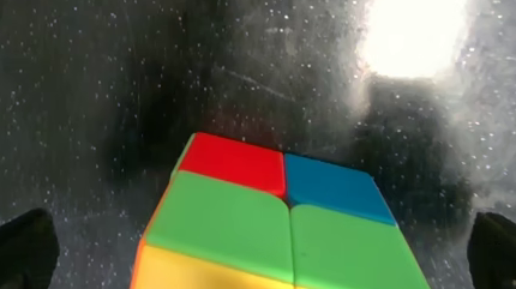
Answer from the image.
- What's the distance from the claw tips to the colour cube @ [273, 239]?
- around 3.0 centimeters
